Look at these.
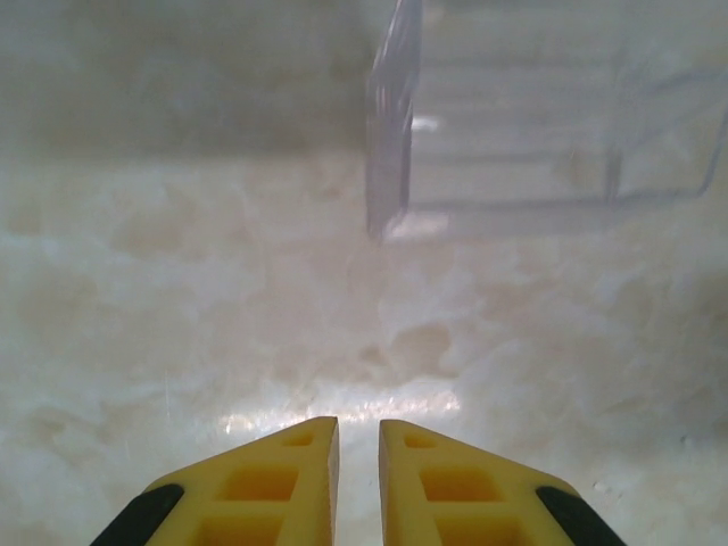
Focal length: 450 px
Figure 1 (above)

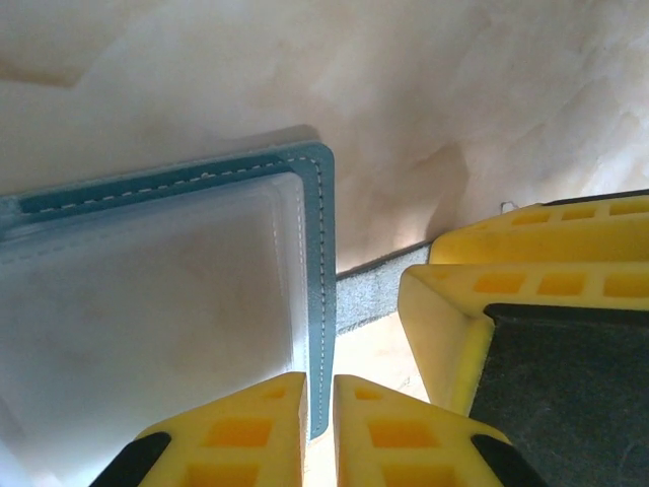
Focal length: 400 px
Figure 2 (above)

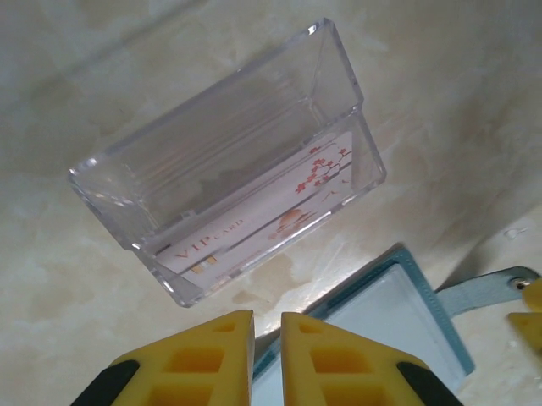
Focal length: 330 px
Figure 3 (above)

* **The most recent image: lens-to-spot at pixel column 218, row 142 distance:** 17 centimetres
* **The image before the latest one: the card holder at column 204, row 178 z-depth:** 8 centimetres
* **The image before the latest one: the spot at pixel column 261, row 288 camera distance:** 10 centimetres
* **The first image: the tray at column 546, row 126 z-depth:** 18 centimetres
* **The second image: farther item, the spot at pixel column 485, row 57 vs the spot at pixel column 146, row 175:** the spot at pixel column 485, row 57
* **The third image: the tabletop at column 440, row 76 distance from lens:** 19 centimetres
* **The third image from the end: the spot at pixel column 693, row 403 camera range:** 22 centimetres
